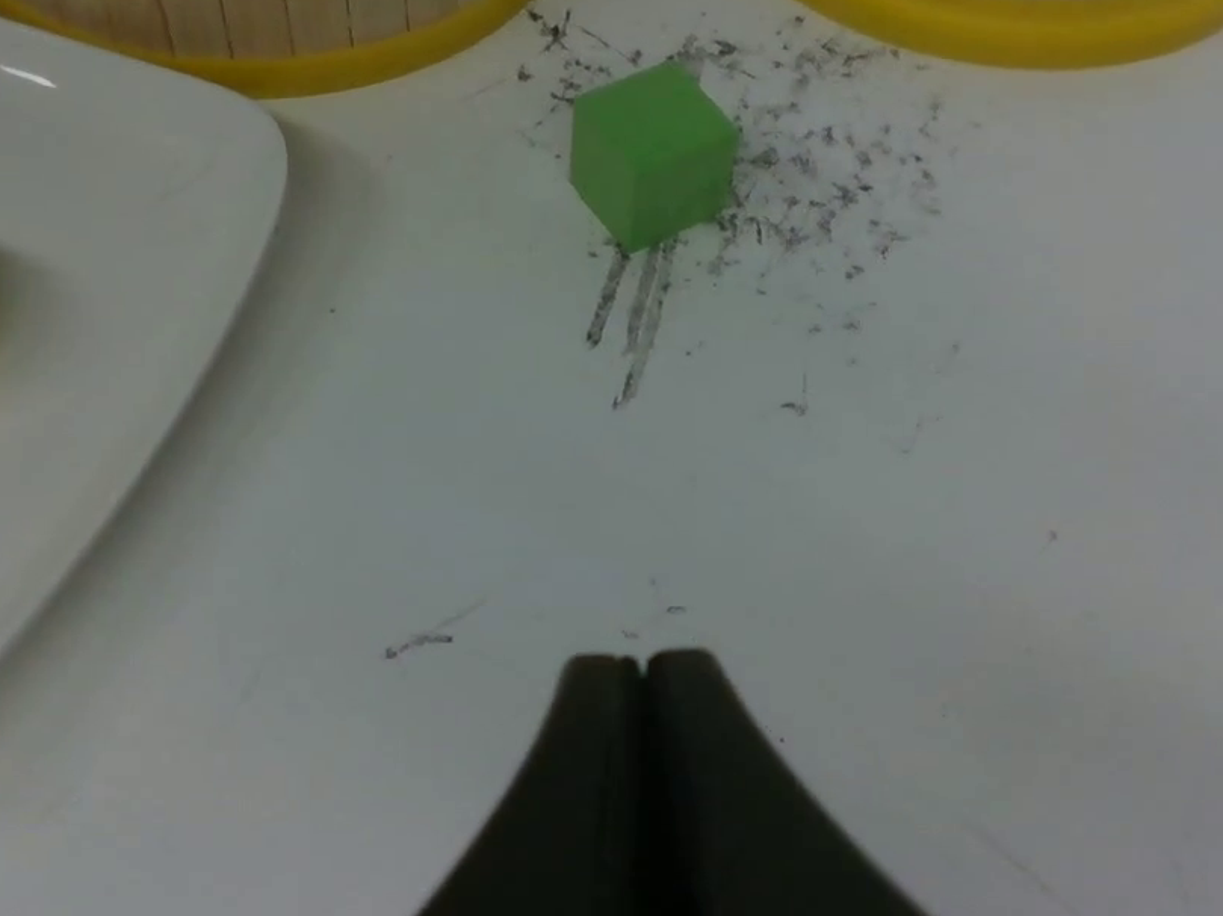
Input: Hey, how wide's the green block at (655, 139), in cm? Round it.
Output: About 5 cm.
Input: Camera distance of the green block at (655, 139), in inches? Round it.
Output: About 15 in.
